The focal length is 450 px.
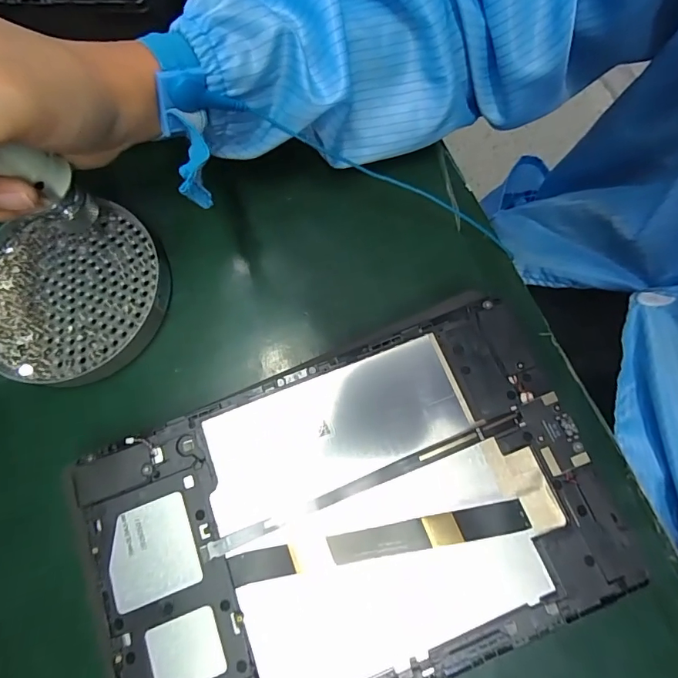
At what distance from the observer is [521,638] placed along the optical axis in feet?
0.708

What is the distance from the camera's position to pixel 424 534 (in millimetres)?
225

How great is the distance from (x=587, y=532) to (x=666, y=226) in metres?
0.179

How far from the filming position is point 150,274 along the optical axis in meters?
0.269

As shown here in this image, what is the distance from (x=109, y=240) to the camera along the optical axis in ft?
0.901

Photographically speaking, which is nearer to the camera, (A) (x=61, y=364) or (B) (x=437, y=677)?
(B) (x=437, y=677)

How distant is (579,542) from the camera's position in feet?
0.733

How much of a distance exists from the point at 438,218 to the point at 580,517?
18.5 cm

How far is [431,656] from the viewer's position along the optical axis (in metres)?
0.215

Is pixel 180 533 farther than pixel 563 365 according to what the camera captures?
No

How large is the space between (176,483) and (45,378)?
0.102 meters

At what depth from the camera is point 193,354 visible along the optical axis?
272mm

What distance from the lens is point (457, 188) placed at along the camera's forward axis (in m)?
0.294

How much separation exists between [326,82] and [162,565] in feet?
0.829

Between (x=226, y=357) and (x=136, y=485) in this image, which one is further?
(x=226, y=357)

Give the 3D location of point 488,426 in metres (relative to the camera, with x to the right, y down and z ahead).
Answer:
(0.075, 0.043, 0.233)

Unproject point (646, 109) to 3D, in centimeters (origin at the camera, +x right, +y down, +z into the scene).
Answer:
(19.8, -14.9, 28.5)

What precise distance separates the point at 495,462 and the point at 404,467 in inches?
1.84

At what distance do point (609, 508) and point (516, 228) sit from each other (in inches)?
11.39

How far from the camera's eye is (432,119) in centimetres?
26.2

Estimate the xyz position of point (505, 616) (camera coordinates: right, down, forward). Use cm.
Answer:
(7.6, 12.6, 21.9)
